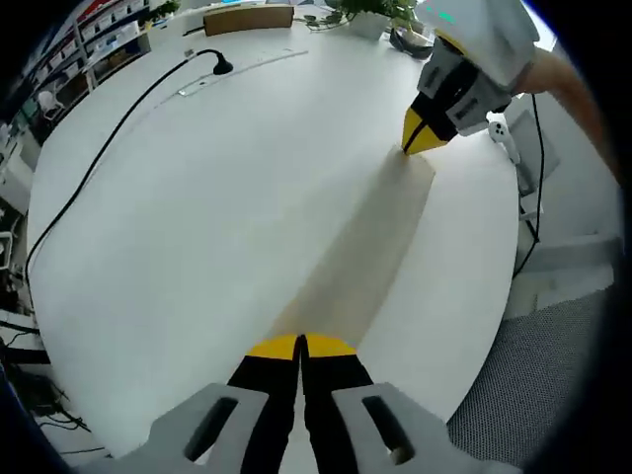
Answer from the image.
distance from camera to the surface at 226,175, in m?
0.191 m
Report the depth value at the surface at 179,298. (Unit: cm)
14.7 cm
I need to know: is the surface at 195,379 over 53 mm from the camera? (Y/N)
Y
